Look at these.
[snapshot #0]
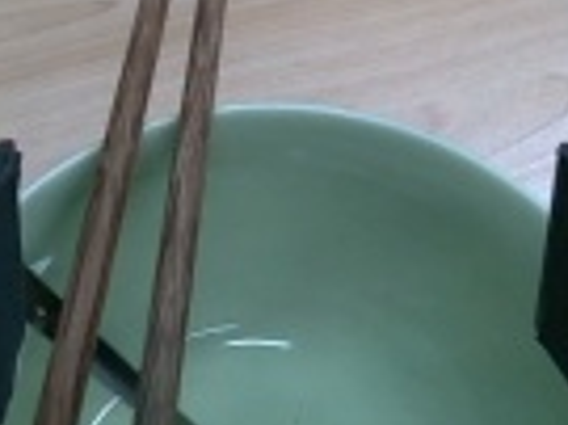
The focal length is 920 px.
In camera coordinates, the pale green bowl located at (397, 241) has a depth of 17.5 cm.
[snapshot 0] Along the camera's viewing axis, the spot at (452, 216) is 16.6 cm out.
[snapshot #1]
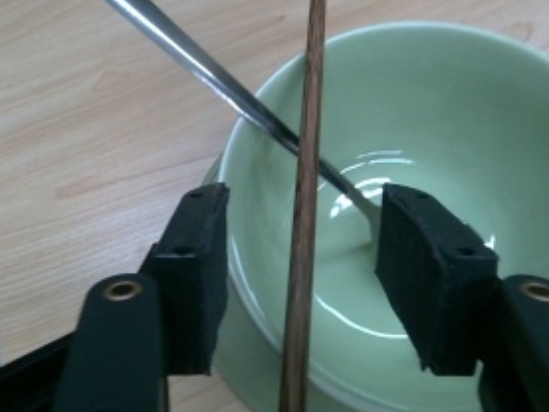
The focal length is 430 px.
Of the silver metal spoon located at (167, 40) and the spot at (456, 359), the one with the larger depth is the silver metal spoon located at (167, 40).
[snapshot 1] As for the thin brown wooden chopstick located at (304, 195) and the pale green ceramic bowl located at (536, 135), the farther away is the pale green ceramic bowl.
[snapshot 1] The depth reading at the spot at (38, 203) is 20.4 cm.
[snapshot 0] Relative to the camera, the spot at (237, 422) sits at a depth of 19.3 cm.
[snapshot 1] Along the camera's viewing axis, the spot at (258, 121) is 13.4 cm out.
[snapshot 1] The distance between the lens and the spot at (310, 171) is 11.8 cm.
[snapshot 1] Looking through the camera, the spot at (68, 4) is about 25.2 cm away.
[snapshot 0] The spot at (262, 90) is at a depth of 24.5 cm.
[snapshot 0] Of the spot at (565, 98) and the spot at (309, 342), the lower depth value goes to the spot at (309, 342).
